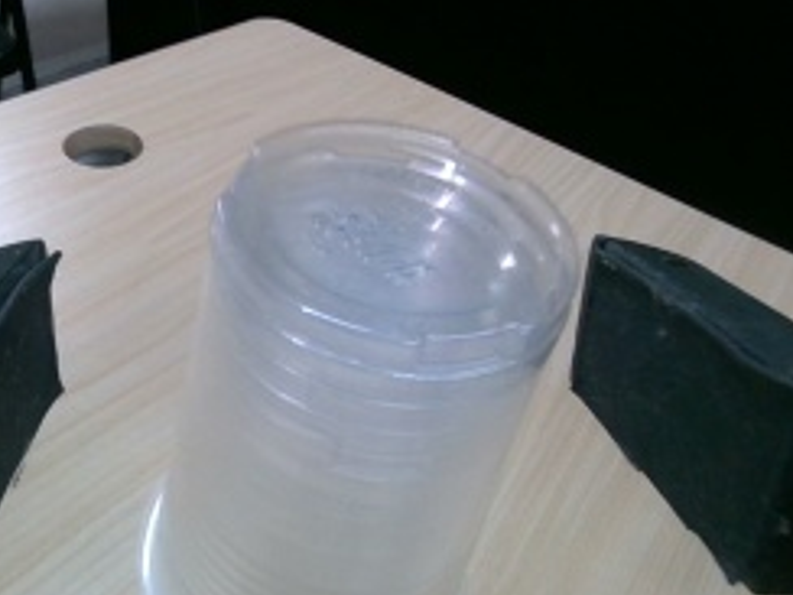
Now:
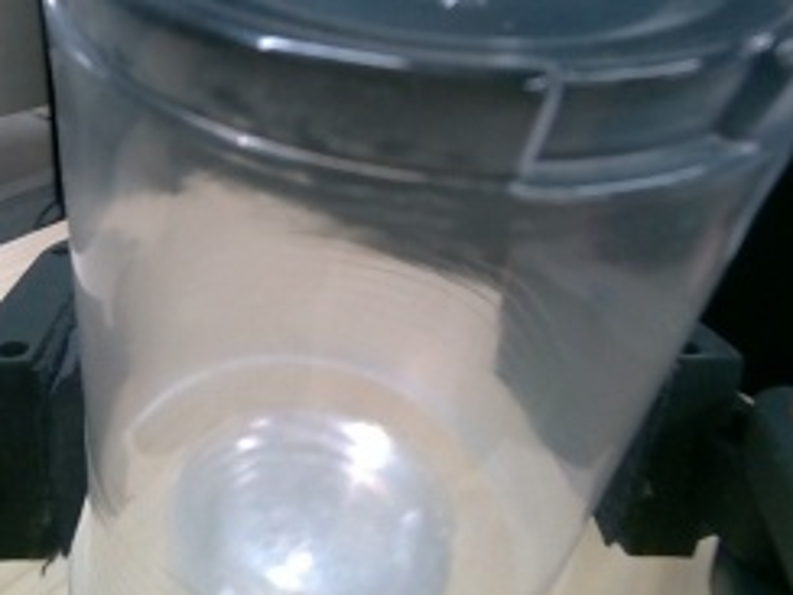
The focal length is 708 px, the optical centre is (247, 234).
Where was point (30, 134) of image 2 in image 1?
[86, 5]
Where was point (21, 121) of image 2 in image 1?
out of view
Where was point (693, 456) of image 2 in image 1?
on the gripper
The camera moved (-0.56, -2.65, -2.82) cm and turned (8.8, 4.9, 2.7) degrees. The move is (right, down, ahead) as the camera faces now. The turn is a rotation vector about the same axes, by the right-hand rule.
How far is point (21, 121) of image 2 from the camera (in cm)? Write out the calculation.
Same point in image 1: out of view, so can't triangulate
Depth by eye ≈ 182.8 cm
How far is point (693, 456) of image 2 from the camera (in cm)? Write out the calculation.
Same point in image 1: it moves with the camera, so can't triangulate
Depth by eye ≈ 7.7 cm
